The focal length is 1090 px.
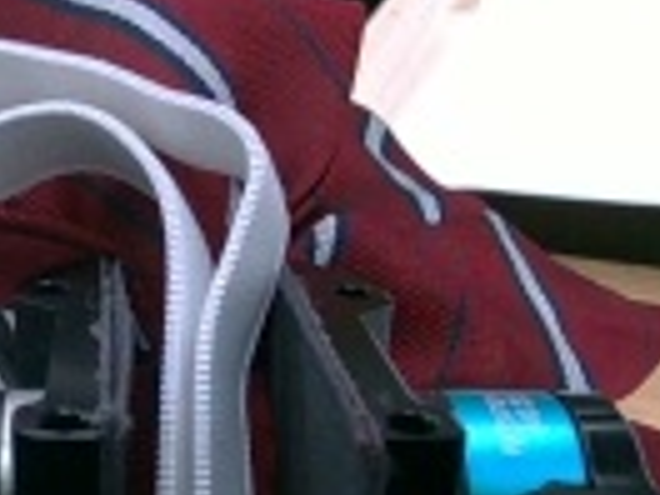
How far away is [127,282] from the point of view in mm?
101

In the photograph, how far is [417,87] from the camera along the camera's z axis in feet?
1.561

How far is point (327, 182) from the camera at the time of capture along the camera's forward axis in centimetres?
11.7

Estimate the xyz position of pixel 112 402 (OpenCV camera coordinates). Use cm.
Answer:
(-1.6, 1.1, 7.7)

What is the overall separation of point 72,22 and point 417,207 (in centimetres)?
4.3

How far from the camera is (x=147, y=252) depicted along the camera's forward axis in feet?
0.337

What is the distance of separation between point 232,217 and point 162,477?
25 millimetres

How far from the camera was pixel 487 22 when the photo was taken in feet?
1.642

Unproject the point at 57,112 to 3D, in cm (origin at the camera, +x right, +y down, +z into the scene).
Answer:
(-2.6, -1.3, 10.0)

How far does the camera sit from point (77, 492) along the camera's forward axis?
0.072 meters

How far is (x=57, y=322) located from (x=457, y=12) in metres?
0.450

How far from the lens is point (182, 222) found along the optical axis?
0.094 meters

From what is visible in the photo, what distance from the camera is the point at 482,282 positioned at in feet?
0.409

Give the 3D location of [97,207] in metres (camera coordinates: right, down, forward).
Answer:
(-0.023, -0.004, 0.107)

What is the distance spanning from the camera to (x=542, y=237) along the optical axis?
1.080 feet

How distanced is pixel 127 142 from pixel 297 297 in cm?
2.1
